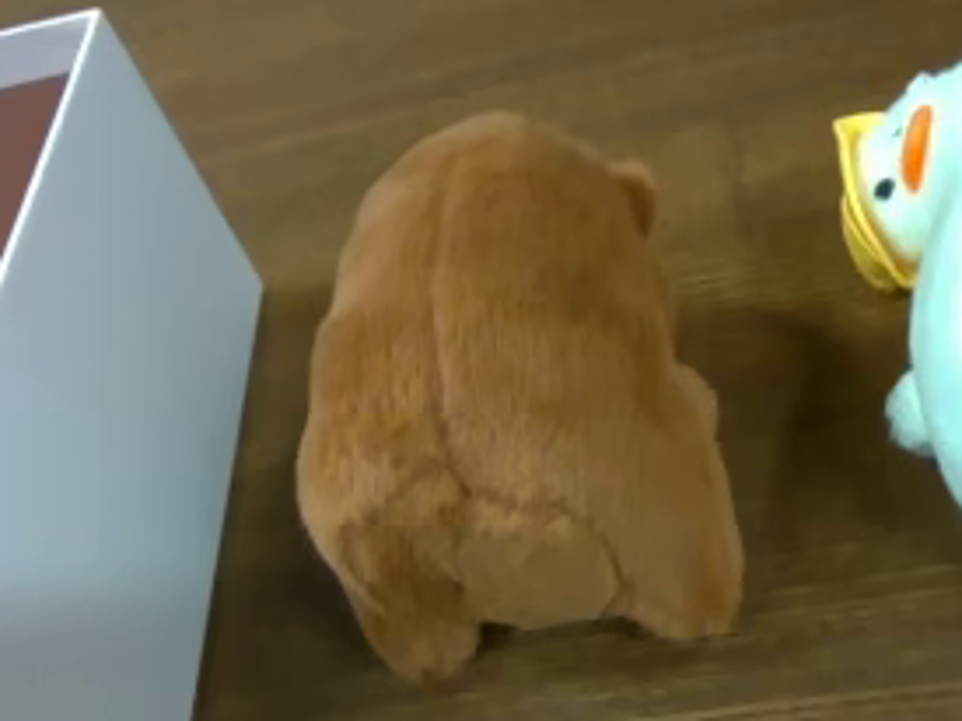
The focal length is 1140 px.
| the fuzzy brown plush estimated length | 97 millimeters |
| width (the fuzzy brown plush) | 68 millimeters |
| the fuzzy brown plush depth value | 195 millimeters |
